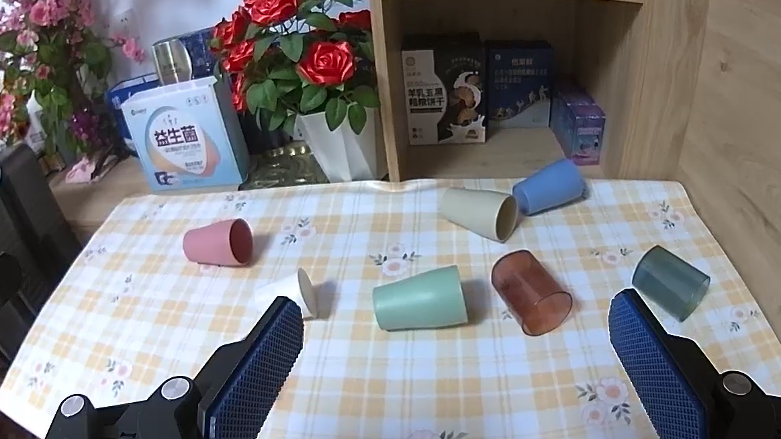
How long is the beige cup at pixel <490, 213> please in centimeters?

approx. 12.2 centimetres

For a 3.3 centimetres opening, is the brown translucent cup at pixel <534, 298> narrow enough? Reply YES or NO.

NO

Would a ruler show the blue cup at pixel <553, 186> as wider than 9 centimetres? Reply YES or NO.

NO

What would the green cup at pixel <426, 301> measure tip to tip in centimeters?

approx. 10.3 centimetres

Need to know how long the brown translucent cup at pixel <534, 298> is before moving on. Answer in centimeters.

approx. 10.9 centimetres

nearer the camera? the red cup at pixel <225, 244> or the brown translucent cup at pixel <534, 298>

the brown translucent cup

